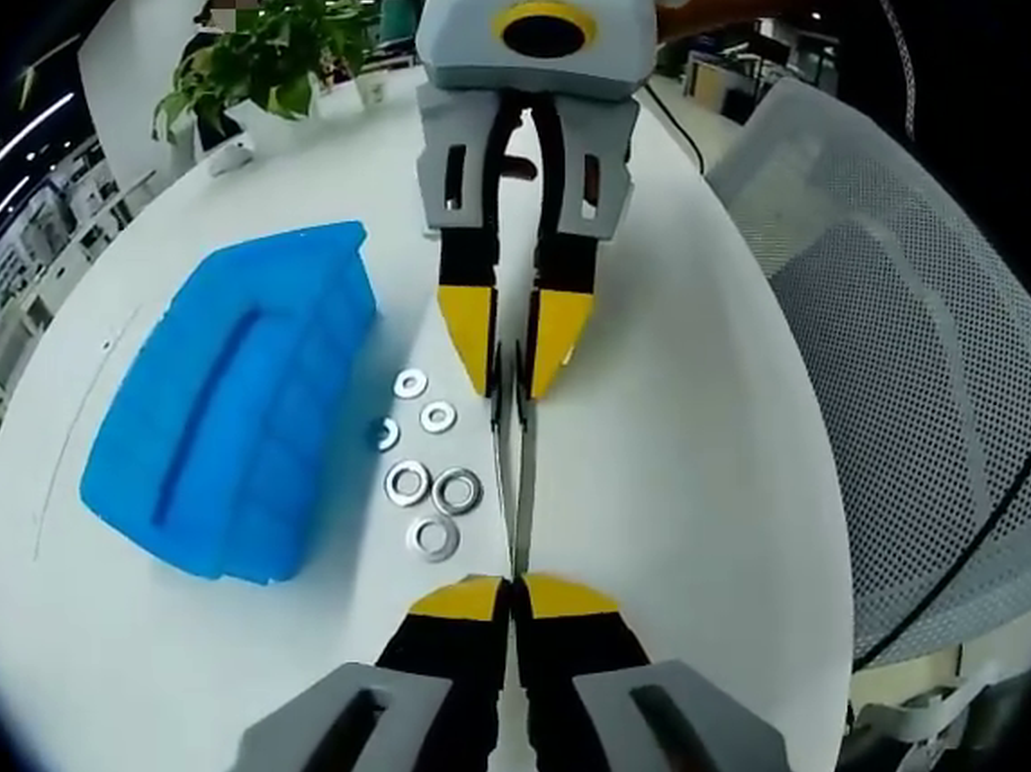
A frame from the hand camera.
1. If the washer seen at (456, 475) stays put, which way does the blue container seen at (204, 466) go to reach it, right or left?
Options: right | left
right
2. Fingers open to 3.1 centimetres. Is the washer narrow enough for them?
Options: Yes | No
Yes
